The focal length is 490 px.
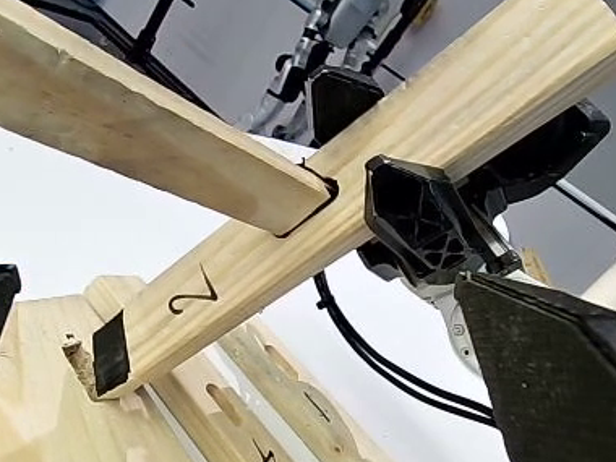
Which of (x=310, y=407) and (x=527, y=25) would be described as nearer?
(x=527, y=25)

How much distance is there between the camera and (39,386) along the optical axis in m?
0.208

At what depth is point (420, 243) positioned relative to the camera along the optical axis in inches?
6.69

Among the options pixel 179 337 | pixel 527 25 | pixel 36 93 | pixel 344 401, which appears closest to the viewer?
pixel 36 93

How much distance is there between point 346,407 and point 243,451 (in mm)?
156

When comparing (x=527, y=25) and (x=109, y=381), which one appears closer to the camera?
(x=527, y=25)

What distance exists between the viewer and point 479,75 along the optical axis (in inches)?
6.46

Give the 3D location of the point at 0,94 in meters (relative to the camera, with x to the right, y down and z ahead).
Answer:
(-0.067, -0.030, 0.101)

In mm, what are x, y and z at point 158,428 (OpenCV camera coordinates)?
(-73, 97, 231)

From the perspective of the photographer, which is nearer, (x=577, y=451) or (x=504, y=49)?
(x=577, y=451)

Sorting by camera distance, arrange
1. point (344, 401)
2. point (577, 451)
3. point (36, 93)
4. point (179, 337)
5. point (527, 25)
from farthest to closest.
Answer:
point (344, 401)
point (179, 337)
point (527, 25)
point (36, 93)
point (577, 451)

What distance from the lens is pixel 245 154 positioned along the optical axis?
0.470 feet

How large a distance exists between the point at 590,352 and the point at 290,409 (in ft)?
0.930

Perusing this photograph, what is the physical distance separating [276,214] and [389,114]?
0.052 metres

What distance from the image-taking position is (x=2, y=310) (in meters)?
0.082

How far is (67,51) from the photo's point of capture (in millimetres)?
99

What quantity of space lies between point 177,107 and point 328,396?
28.7 centimetres

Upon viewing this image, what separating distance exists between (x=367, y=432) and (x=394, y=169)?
11.89 inches

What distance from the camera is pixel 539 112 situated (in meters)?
0.160

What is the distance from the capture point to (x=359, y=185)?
0.568 ft

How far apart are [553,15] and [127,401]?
231mm

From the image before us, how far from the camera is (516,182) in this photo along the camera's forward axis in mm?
208

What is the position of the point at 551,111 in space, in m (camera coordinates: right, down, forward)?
(0.074, -0.037, 0.162)
